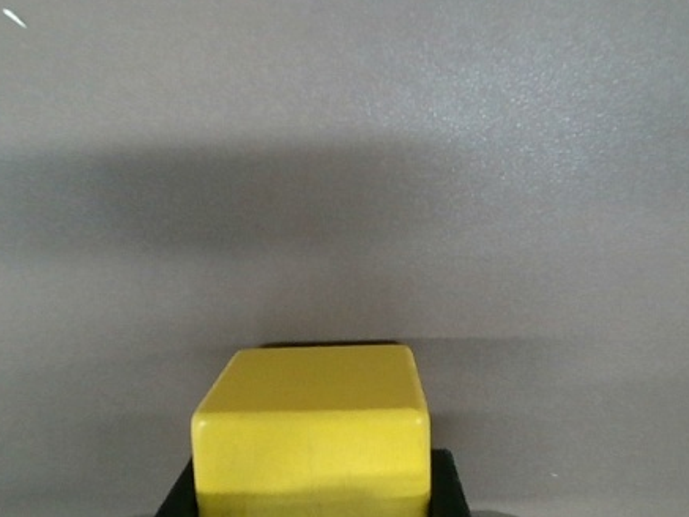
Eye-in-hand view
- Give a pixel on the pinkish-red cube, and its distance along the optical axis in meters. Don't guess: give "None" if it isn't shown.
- None
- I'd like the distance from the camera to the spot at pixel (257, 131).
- 0.165 m
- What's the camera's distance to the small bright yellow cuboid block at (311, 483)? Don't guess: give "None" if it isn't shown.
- 0.126 m
